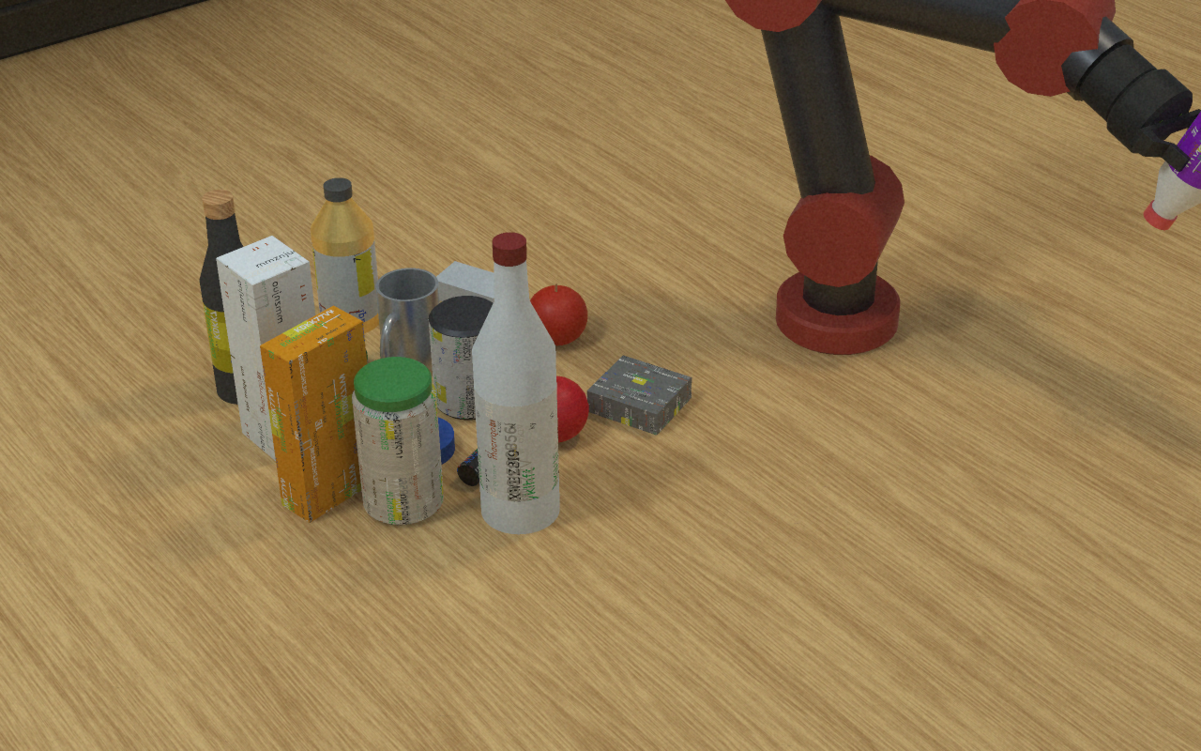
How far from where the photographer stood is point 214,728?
5.044 ft

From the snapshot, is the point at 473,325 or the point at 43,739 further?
the point at 473,325

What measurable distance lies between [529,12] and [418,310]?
947mm

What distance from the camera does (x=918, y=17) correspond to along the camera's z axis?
181.1 centimetres

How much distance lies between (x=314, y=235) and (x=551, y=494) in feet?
1.421

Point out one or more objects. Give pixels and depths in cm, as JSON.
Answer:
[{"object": "box", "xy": [315, 410], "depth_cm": 169.9}, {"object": "bottle", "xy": [515, 402], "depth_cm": 165.0}]

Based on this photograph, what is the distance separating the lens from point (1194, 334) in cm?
200.7

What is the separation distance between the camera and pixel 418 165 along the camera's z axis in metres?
2.335

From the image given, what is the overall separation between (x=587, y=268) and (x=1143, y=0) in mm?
1112

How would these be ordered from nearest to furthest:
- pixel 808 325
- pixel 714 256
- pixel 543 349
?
pixel 543 349 → pixel 808 325 → pixel 714 256

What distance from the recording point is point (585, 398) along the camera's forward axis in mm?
1842

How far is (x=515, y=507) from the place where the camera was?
1.721 metres

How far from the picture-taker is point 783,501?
69.94 inches

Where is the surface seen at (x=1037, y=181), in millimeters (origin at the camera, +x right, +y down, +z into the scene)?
(545, -242, 2289)

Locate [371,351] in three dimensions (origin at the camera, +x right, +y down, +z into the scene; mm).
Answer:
(-249, -26, 1993)

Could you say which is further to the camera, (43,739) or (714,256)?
(714,256)

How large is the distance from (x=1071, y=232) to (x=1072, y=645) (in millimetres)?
722

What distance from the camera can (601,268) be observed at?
2128mm
